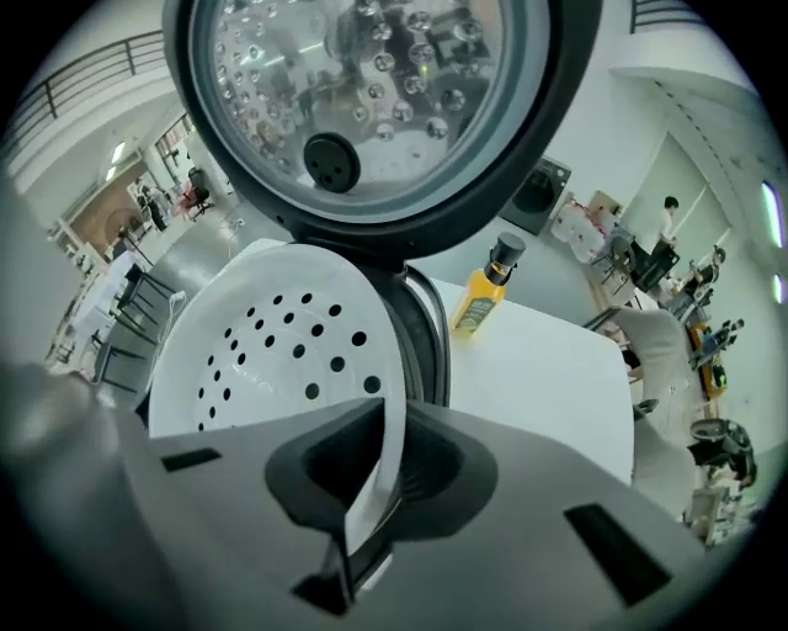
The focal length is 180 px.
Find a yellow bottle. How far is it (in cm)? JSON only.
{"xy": [485, 287], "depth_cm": 24.3}
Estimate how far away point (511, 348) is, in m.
0.34
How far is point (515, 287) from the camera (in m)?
1.46
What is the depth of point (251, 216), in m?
2.05
